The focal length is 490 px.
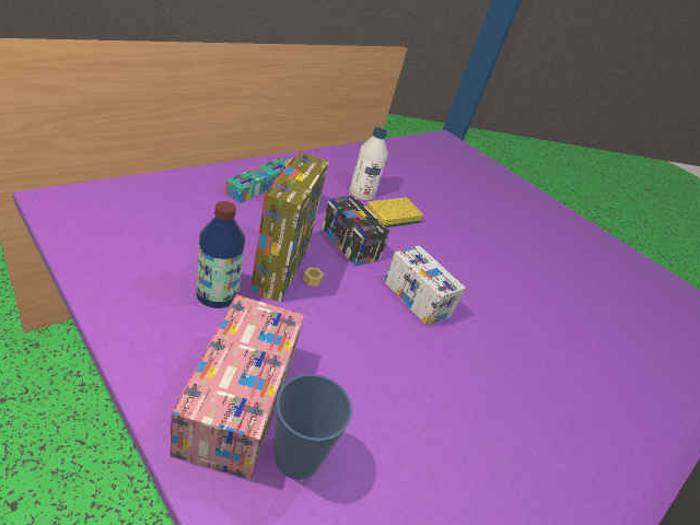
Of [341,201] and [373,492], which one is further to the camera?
[341,201]

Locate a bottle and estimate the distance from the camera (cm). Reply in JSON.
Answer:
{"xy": [370, 166], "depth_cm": 112.0}

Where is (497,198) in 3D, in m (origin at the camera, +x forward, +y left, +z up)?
(1.353, -0.409, 0.178)

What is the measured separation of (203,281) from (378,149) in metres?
0.54

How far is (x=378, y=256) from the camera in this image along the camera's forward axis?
0.99 m

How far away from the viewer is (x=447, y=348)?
849 mm

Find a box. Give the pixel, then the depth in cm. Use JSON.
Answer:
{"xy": [423, 284], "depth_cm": 86.2}

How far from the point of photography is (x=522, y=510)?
0.65 metres

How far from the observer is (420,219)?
1.14 meters

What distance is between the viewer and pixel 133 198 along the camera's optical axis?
96.4cm

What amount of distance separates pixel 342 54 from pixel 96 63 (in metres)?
0.74

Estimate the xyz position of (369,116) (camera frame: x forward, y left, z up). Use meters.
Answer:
(1.808, -0.072, 0.543)

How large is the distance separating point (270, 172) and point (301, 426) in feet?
2.07

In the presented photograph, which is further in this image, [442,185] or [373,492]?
[442,185]

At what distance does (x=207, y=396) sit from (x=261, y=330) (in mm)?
123

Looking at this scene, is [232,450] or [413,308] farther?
[413,308]

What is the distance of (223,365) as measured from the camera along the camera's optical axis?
59.8 cm

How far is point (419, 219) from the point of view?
3.746 ft

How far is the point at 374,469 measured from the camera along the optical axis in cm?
64.0
